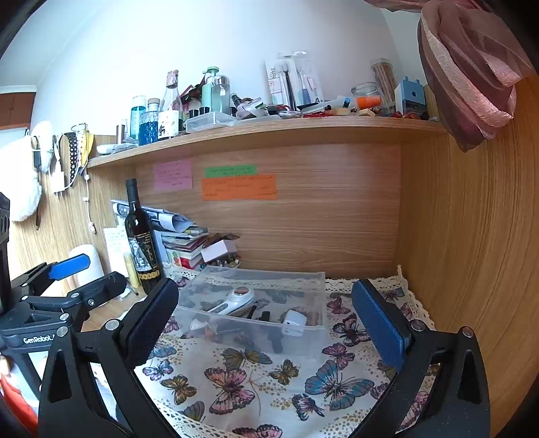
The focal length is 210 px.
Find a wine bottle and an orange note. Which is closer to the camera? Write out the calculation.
Wine bottle: at (148, 268), depth ≈ 43.4 cm
Orange note: at (261, 186), depth ≈ 51.1 cm
Depths: 43.4 < 51.1
Closer to the camera: wine bottle
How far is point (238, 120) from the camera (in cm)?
29.3
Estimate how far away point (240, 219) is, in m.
0.549
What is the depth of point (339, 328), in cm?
32.2
